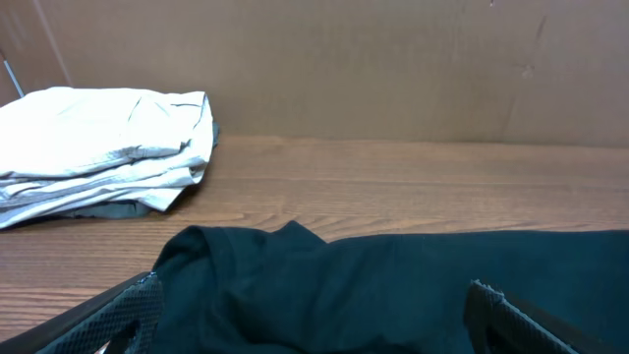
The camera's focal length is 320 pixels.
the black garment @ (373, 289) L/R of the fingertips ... right
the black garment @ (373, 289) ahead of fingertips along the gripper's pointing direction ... 123 mm
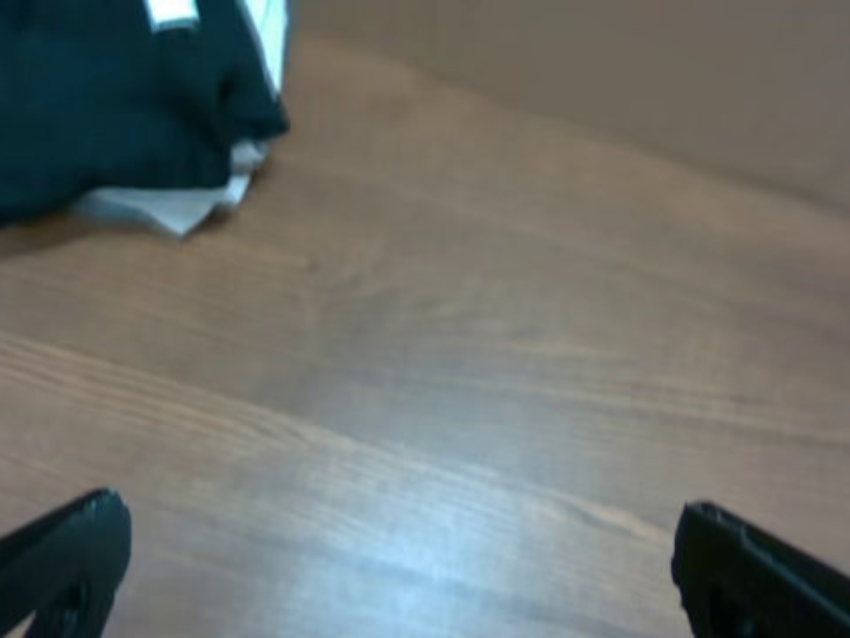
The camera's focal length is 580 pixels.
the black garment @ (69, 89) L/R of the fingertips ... left
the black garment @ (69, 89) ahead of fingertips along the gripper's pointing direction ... 301 mm
